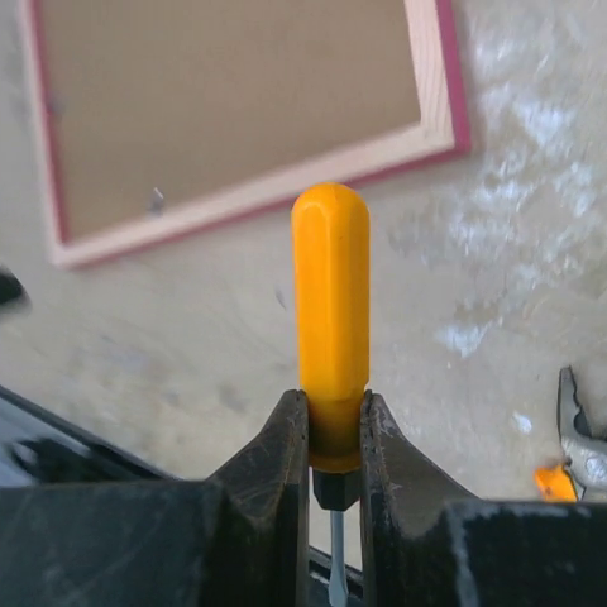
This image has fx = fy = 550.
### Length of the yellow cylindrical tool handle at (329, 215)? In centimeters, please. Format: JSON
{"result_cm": 7.1}

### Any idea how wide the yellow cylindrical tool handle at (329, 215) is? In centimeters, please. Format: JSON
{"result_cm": 1.7}

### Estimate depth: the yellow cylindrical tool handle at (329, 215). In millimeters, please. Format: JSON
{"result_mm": 117}

